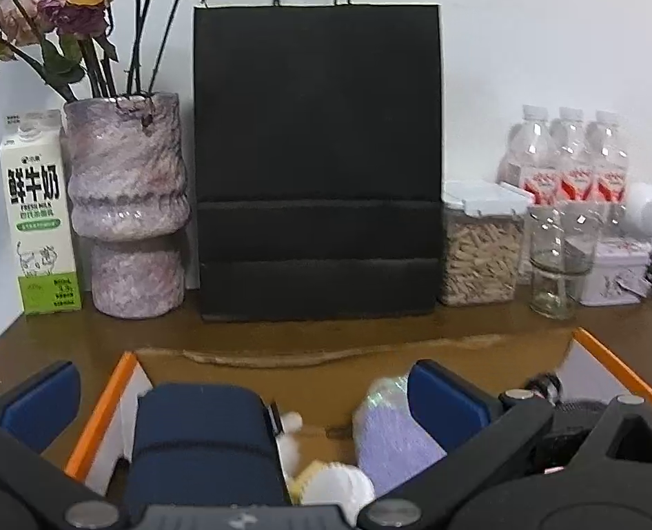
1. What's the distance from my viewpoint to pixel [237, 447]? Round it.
23 centimetres
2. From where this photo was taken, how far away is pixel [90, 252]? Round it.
58 centimetres
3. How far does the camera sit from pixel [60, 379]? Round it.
12 centimetres
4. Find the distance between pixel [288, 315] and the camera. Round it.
56 centimetres
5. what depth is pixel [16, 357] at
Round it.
45 centimetres
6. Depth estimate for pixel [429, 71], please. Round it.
49 centimetres
